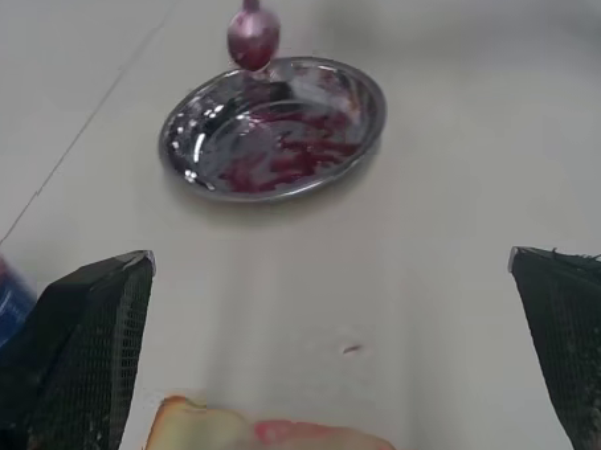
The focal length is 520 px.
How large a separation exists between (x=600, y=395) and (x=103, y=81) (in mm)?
443

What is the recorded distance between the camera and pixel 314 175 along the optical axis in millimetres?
306

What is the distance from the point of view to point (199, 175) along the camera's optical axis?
31.3cm

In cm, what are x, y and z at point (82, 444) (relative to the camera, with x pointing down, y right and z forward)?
(2.9, -2.9, 6.9)

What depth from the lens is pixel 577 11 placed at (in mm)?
392

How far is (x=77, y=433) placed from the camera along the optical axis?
68 mm

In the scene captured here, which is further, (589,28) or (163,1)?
(163,1)

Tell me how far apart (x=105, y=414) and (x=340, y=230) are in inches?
8.33

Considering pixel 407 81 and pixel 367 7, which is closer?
pixel 407 81

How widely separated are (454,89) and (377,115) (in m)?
0.076

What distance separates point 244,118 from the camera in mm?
350

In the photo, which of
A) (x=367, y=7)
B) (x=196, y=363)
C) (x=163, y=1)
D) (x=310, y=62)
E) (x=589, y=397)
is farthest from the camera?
(x=163, y=1)

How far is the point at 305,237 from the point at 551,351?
199 millimetres

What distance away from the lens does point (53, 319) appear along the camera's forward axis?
6.9 centimetres

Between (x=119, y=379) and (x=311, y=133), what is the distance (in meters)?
0.264

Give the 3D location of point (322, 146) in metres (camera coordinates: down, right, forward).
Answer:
(-0.048, 0.013, 0.321)

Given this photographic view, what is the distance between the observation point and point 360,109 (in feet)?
1.064

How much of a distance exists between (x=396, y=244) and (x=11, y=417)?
0.747 feet

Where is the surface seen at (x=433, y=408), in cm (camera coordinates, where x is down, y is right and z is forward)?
(7.3, 5.3, 21.0)

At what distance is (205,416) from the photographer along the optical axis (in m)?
0.211

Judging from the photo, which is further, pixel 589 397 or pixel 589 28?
pixel 589 28

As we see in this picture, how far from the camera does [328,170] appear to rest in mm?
288

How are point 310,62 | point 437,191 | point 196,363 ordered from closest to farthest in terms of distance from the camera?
1. point 196,363
2. point 437,191
3. point 310,62
